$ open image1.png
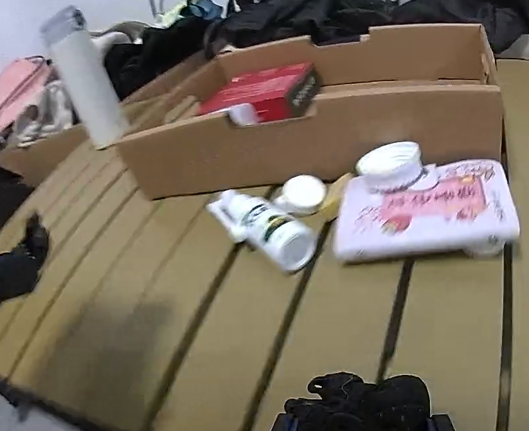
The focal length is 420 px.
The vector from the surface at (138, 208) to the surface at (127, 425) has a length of 23.1 centimetres.
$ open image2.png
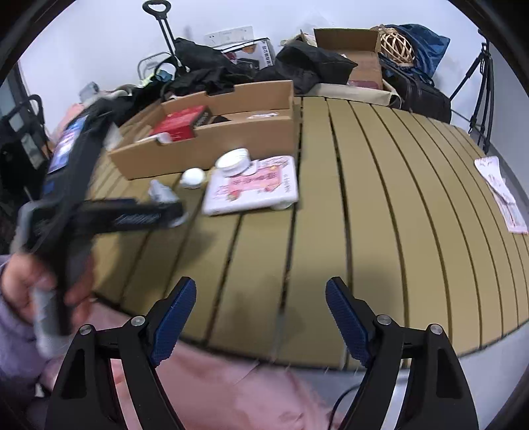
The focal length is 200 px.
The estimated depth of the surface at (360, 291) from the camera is 15.9 centimetres.
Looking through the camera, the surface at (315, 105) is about 39.2 centimetres away.
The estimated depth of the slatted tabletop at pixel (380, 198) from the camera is 21.5 centimetres.
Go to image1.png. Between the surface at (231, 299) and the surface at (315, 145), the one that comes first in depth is the surface at (231, 299).
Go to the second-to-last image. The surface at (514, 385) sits 14.9 centimetres from the camera.
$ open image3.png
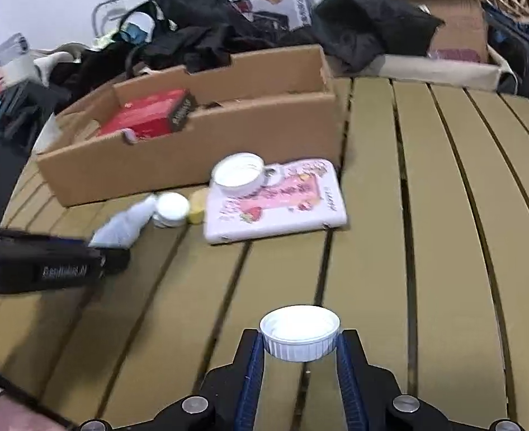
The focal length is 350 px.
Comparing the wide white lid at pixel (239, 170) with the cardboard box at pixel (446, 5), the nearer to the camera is the wide white lid.
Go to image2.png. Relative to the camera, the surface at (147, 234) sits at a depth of 23.4 centimetres.
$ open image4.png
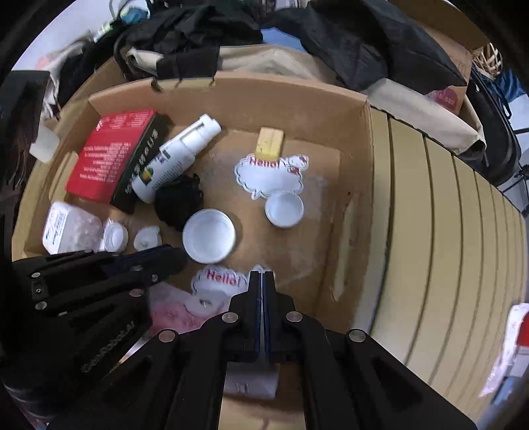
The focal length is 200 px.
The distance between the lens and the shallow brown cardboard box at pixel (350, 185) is 13.0 centimetres.
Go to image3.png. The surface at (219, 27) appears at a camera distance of 63.9 centimetres.
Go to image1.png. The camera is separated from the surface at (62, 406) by 23.6 centimetres.
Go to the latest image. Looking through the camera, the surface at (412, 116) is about 19.5 centimetres away.
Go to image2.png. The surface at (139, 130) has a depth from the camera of 33.1 centimetres.
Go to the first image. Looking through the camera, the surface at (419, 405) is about 9.8 centimetres away.
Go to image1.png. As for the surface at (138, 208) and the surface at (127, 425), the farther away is the surface at (138, 208).
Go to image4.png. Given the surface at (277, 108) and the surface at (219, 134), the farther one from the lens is the surface at (219, 134).
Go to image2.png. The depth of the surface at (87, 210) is 9.6 centimetres.
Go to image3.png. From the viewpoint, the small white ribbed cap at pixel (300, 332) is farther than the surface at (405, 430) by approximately 5.0 centimetres.
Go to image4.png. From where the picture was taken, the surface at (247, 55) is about 22.5 centimetres away.
